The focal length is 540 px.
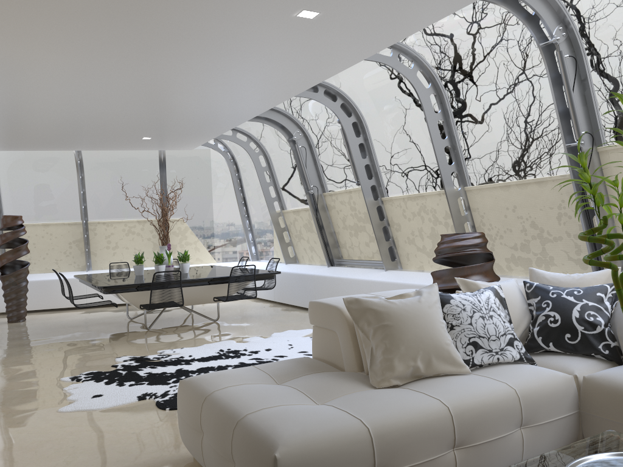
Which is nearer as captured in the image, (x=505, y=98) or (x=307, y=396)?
(x=307, y=396)

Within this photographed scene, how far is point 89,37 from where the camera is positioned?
13.8ft

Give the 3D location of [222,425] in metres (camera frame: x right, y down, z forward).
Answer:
(-0.43, 0.92, 2.57)

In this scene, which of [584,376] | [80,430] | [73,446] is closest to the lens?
[584,376]

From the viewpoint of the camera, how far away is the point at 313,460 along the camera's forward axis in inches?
84.2

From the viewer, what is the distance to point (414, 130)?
21.4ft

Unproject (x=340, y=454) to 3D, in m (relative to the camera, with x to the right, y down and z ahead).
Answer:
(0.12, 0.90, 2.20)

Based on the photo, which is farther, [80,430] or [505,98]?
[505,98]

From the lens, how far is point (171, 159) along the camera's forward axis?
429 inches

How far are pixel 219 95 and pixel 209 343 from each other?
2.97m

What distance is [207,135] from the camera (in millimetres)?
8520

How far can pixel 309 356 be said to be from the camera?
565 cm

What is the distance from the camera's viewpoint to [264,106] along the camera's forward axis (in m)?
6.71

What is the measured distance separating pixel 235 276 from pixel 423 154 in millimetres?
2858

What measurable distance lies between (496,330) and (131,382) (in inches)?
131

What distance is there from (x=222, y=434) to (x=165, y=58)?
3461 millimetres

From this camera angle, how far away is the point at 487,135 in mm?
5637

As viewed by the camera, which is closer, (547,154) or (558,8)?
(558,8)

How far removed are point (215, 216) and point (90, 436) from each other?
318 inches

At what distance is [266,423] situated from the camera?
2349mm

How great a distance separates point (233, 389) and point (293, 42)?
294 cm

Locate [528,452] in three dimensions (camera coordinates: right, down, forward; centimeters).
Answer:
(111, 112, 275)

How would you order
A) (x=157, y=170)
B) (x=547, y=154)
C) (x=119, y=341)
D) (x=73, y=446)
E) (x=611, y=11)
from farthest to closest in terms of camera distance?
(x=157, y=170) > (x=119, y=341) > (x=547, y=154) > (x=611, y=11) > (x=73, y=446)
